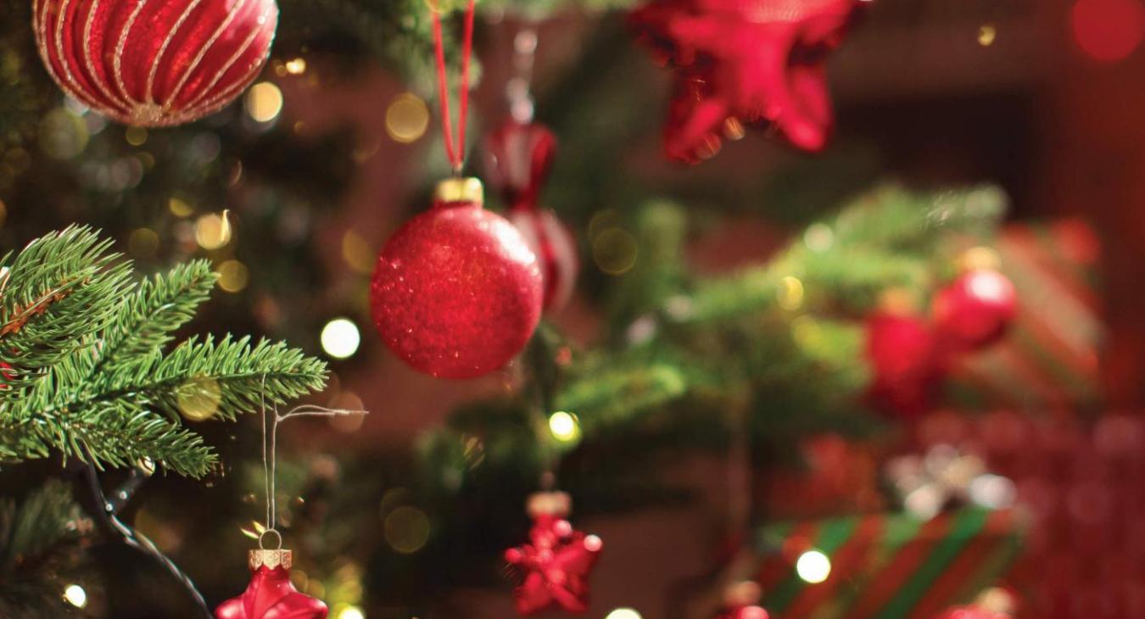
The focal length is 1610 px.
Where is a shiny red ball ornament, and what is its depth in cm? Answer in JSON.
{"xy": [457, 287], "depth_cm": 61.6}
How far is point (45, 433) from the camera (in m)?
0.544
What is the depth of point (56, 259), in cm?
54.3
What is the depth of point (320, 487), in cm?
81.2
